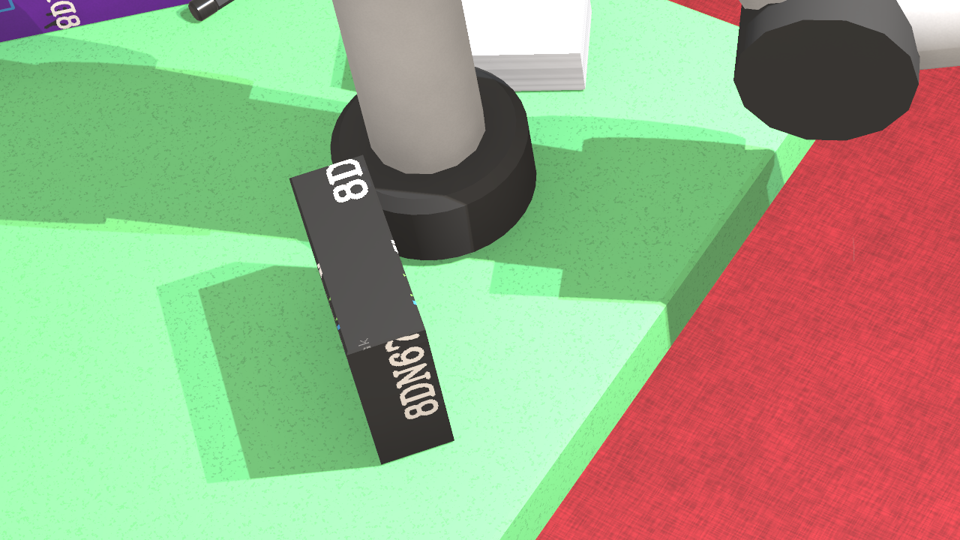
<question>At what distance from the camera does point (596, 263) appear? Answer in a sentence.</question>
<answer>The camera is 76.6 cm from point (596, 263).</answer>
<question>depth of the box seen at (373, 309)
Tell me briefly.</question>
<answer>68.2 cm, roughly.</answer>
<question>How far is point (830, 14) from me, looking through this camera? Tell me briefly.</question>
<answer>Around 62.6 cm.</answer>
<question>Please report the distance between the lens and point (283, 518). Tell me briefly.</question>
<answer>71.8 cm, roughly.</answer>
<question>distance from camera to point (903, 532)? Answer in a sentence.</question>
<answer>It's 145.9 cm away.</answer>
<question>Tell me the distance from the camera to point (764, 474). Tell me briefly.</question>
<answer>150.2 cm from the camera.</answer>
